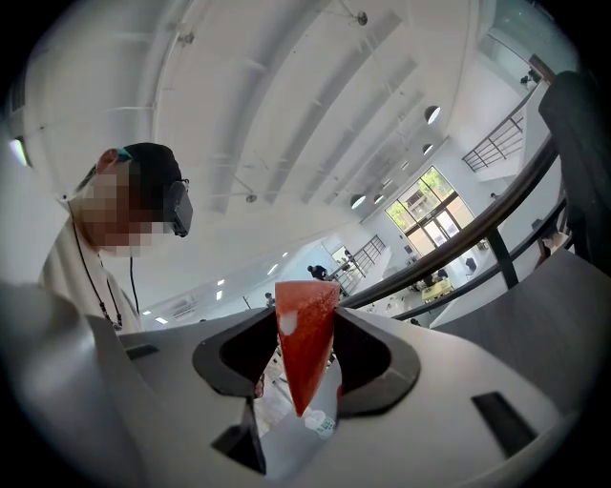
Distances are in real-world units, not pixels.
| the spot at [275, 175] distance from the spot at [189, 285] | 2.60 metres |
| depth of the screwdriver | not in frame |
